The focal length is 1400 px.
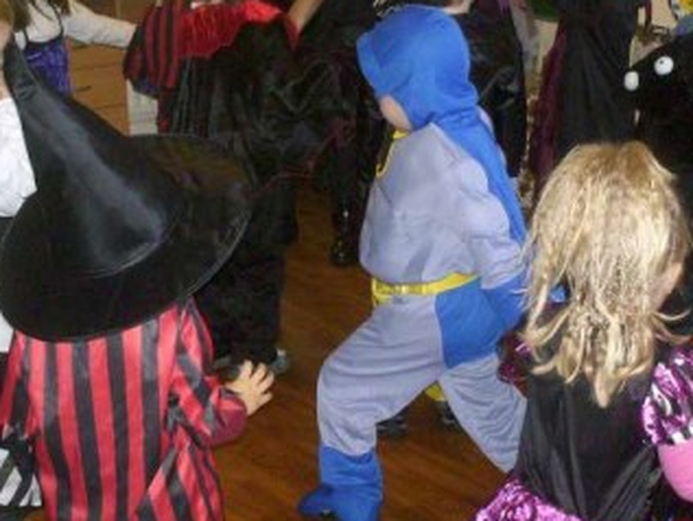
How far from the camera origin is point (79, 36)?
4.05 m

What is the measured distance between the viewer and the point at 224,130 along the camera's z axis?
11.6 ft

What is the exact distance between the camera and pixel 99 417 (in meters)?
1.95

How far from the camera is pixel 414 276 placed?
2846 mm

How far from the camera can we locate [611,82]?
3.88m

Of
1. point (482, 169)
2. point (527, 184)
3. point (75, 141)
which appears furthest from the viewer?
point (527, 184)

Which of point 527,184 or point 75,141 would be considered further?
point 527,184

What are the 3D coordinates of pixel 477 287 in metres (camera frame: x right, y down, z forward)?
(0.27, 0.06, 2.87)

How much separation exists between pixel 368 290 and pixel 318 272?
10.4 inches

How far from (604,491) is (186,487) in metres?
0.60

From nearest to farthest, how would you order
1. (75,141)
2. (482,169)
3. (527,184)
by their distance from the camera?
1. (75,141)
2. (482,169)
3. (527,184)

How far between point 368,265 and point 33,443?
107 cm

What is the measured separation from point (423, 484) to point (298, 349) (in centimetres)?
92

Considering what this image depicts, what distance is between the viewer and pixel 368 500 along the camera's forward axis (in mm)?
3056

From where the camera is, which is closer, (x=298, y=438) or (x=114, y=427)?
(x=114, y=427)

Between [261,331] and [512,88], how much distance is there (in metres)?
0.95

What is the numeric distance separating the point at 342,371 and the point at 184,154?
102cm

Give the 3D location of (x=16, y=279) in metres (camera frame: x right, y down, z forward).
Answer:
(-0.47, 0.03, 1.97)

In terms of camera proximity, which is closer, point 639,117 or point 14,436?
point 14,436

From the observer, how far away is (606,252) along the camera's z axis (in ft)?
6.27

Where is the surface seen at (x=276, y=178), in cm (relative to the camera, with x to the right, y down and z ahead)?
(-18, -22, 367)

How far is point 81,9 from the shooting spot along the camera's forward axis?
13.6ft

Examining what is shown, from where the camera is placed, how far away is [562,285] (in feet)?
7.37
